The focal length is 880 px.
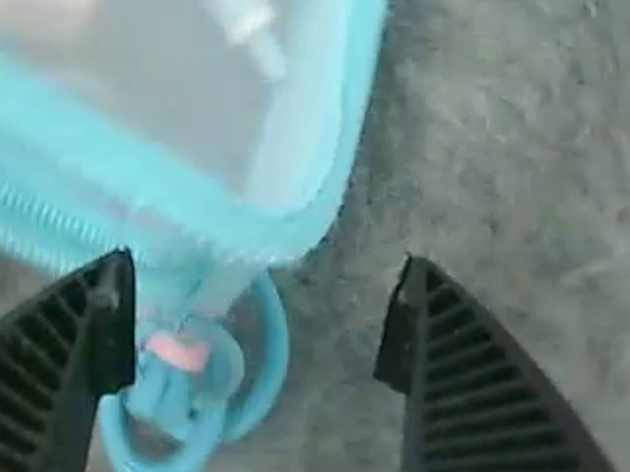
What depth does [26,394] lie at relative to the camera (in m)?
0.10

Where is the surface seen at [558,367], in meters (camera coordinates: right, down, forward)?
(0.062, 0.033, 0.240)

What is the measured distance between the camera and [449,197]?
9.21 inches

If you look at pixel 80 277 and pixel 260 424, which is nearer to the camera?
pixel 80 277

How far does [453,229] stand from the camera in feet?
0.77

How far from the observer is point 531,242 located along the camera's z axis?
0.787ft

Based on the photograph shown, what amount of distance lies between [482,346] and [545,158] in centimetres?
13.9

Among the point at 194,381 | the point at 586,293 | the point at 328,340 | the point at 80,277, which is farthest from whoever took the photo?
the point at 586,293

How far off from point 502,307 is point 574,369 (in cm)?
2.5

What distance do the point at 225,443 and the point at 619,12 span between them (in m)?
0.16

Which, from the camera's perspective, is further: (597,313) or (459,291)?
(597,313)

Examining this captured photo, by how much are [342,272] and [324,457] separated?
4.4cm

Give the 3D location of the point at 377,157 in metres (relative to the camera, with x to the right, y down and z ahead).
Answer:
(0.016, -0.020, 0.229)

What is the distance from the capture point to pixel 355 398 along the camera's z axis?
224mm

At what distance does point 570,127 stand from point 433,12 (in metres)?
0.05

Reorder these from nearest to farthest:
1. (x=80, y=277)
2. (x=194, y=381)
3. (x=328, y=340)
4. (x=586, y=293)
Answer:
(x=80, y=277)
(x=194, y=381)
(x=328, y=340)
(x=586, y=293)

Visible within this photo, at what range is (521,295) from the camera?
23.8 cm

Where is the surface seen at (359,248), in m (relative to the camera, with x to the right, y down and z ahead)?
(0.011, 0.003, 0.226)

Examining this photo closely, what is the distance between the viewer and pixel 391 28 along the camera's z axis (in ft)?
0.76

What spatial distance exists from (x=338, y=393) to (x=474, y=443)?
0.413 ft

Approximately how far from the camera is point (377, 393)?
0.739 feet

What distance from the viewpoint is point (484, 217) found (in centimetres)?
23.6

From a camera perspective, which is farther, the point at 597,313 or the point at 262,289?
the point at 597,313
